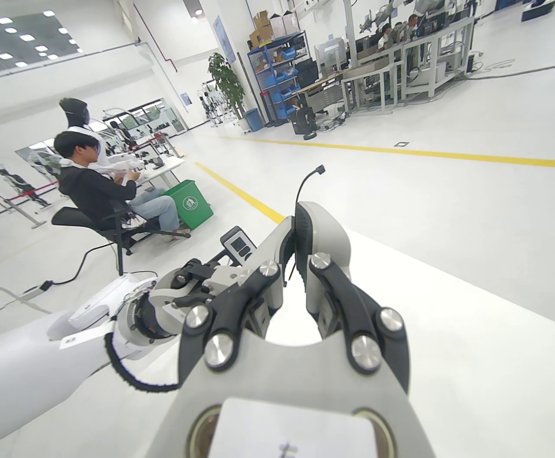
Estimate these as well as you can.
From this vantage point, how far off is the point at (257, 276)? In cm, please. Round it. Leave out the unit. 8
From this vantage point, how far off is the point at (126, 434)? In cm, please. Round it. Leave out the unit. 32
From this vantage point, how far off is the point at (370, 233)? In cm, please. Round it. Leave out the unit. 139
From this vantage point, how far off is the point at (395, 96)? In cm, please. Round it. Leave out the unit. 322
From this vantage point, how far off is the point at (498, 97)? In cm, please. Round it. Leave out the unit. 232
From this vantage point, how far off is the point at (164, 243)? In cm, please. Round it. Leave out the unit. 219
